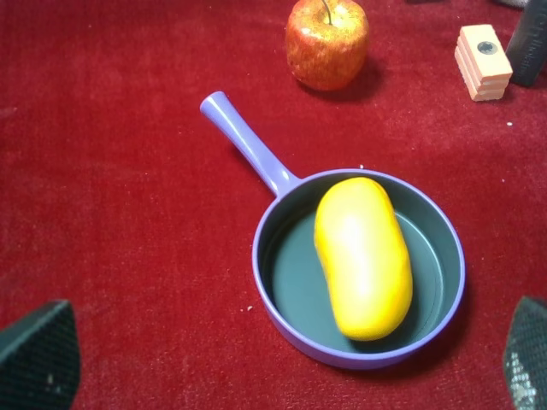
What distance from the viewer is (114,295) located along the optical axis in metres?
0.39

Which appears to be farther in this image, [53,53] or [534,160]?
[53,53]

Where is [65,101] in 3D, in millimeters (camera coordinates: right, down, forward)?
(-195, -96, 492)

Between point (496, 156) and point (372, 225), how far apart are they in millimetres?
164

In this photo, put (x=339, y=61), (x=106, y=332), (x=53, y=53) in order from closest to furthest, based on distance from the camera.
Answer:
(x=106, y=332), (x=339, y=61), (x=53, y=53)

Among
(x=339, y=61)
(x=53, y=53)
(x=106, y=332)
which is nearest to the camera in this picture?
(x=106, y=332)

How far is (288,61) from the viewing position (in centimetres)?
48.2

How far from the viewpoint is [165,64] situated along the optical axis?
516 mm

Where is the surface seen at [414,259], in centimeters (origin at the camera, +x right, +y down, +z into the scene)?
(10.8, 4.3, 39.6)

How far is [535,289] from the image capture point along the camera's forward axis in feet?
1.27

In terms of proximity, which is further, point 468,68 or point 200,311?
point 468,68

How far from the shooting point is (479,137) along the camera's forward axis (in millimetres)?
461

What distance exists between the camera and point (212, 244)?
1.345ft

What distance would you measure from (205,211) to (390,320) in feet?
0.57

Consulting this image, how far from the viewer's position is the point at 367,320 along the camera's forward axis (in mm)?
336

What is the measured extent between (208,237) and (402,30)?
29.9 cm

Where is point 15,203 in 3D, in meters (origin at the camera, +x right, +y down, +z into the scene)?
(-0.212, 0.001, 0.432)

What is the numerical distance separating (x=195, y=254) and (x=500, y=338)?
0.23 metres

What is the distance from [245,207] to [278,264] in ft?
0.19

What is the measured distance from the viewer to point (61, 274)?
0.40 metres

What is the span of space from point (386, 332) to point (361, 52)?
0.788 feet

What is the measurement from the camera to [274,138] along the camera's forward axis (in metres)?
0.47
